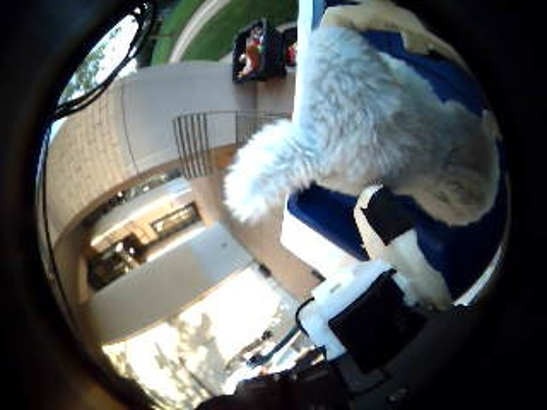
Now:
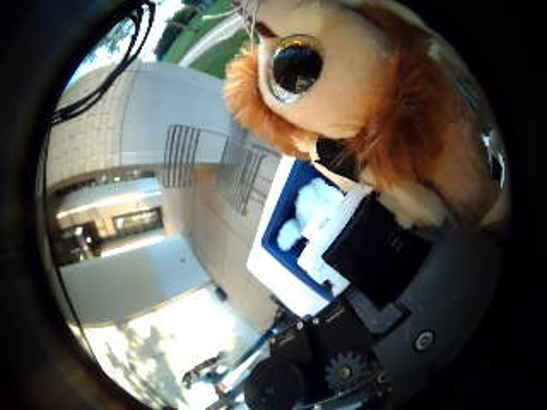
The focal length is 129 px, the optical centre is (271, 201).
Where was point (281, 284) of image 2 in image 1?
[318, 257]
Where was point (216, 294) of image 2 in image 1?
[259, 272]
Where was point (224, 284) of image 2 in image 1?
[266, 260]
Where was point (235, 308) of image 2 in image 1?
[278, 282]
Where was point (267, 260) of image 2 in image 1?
[301, 232]
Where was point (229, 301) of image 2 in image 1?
[273, 276]
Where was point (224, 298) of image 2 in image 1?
[268, 274]
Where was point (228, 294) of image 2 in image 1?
[271, 270]
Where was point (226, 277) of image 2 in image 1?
[267, 253]
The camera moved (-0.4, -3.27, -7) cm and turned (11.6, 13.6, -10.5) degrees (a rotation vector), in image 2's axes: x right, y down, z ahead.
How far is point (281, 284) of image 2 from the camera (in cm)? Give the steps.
Same point in image 1: (318, 257)
Lens distortion: too large to triangulate
Depth by eye ≈ 33.2 cm
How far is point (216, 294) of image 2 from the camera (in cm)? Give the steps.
Same point in image 1: (259, 272)
Lens distortion: too large to triangulate
Depth by eye ≈ 246.9 cm
